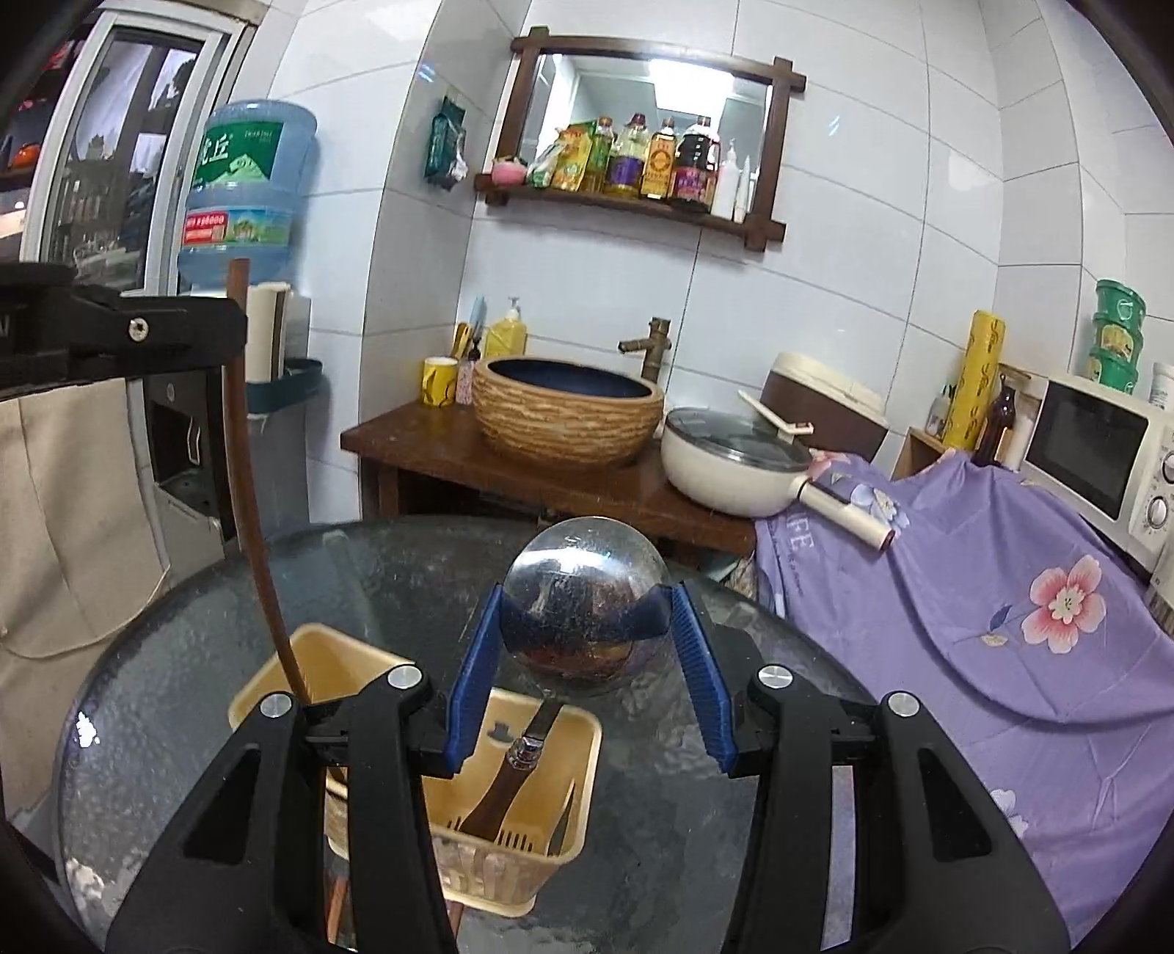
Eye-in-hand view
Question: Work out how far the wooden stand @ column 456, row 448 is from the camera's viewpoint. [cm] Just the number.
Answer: 82.4

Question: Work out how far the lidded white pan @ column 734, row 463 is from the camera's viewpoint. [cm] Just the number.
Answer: 68.5

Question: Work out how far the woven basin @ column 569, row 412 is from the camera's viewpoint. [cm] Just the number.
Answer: 73.1

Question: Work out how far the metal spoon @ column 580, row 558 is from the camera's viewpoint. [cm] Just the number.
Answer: 11.6

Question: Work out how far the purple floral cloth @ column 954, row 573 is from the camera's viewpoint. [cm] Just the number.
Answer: 57.8

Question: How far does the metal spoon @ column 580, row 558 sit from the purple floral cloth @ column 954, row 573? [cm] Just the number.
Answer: 80.7

